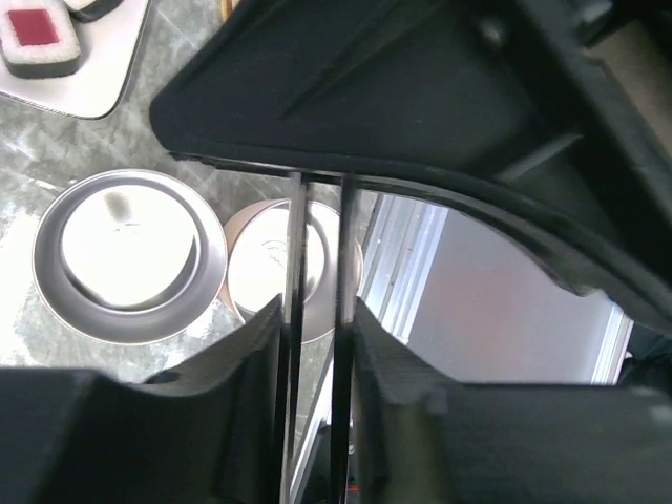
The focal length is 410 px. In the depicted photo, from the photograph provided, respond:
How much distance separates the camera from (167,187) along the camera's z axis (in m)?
0.320

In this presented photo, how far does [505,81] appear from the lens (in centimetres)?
7.4

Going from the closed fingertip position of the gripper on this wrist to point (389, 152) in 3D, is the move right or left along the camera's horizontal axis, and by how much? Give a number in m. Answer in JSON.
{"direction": "right", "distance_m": 0.017}

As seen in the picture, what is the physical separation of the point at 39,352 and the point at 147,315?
0.076m

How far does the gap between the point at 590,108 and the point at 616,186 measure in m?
0.014

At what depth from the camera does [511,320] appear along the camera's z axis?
0.550 m

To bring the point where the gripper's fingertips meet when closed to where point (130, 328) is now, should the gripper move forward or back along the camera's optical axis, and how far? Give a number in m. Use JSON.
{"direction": "forward", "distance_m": 0.147}

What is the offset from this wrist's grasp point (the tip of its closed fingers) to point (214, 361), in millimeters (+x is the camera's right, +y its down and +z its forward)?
(-19, 4, -65)

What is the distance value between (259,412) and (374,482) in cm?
3.2

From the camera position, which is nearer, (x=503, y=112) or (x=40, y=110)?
(x=503, y=112)

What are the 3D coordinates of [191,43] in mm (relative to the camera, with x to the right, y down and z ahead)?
(-114, -168, 324)

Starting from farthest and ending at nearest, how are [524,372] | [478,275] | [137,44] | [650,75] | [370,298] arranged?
[524,372] → [478,275] → [370,298] → [137,44] → [650,75]

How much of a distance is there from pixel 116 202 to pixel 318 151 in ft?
0.896

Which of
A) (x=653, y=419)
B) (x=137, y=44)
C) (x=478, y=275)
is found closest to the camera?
(x=653, y=419)

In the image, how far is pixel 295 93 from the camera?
89 mm

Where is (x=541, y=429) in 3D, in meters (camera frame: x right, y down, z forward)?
(0.016, 0.014, 0.032)

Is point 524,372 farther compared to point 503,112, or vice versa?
point 524,372

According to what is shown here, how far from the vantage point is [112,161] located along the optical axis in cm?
30.7

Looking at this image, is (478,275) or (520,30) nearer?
(520,30)

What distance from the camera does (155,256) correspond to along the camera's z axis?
326mm

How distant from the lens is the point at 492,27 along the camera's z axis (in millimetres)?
72

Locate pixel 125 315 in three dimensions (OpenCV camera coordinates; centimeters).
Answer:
(-16.3, 4.7, 31.8)

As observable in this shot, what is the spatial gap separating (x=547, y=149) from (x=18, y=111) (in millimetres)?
334

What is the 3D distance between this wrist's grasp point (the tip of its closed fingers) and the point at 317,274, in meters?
0.243

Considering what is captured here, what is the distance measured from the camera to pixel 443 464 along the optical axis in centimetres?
3.1

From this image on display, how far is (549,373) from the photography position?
60.3 centimetres

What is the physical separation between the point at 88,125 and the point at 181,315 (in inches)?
6.08
